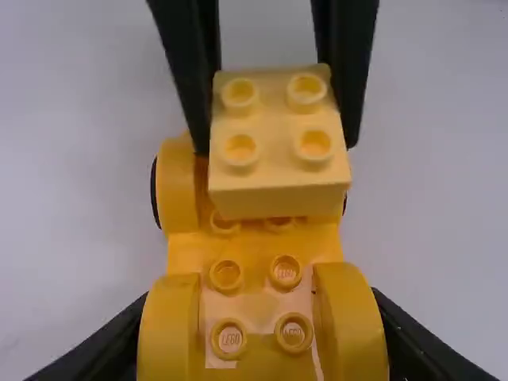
[request] Say the move that gets the fingers lined up with the pale yellow block at column 279, row 174. (in inches)
[reply] 0.1 to the right, 1.8 up
